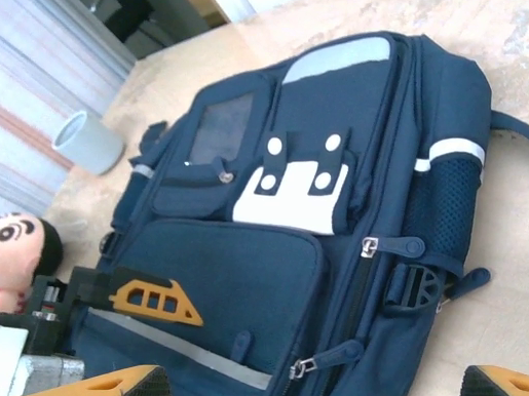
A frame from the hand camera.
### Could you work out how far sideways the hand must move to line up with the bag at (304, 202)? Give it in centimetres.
0.9 centimetres to the left

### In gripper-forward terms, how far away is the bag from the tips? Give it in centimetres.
Roughly 22.1 centimetres

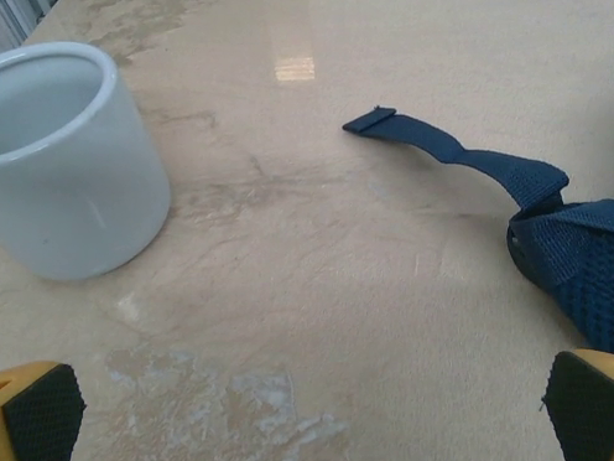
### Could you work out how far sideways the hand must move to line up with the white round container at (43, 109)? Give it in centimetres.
11.2 centimetres to the left

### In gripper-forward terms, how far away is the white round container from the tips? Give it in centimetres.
Roughly 12.9 centimetres

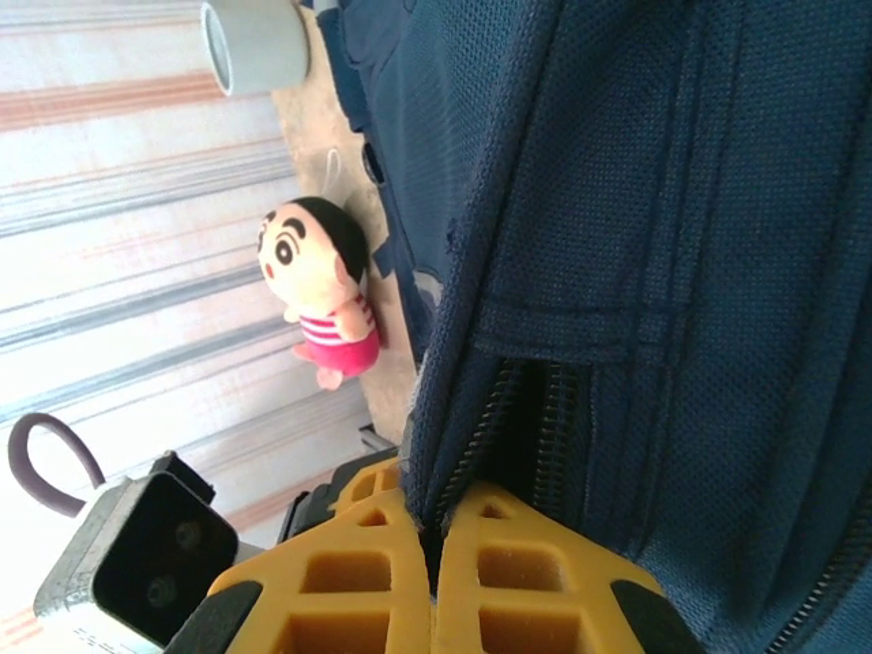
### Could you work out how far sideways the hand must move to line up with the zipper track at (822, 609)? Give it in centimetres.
6.7 centimetres to the right

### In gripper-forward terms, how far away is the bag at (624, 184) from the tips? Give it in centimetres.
Roughly 1.0 centimetres

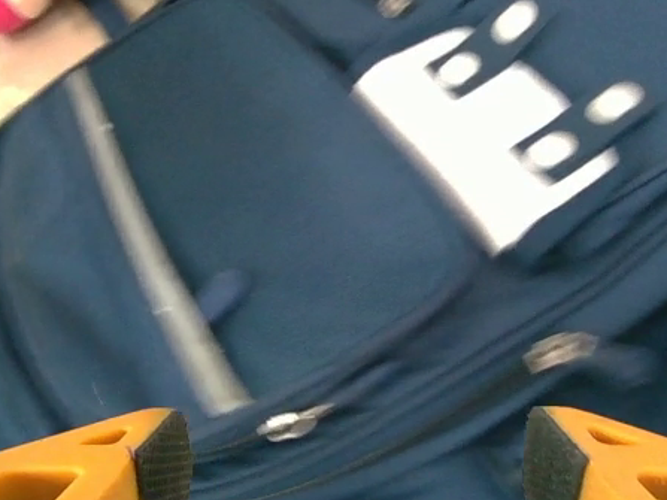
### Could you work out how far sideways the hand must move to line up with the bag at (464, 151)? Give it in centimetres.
4.3 centimetres to the right

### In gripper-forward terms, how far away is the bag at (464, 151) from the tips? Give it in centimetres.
Roughly 16.1 centimetres

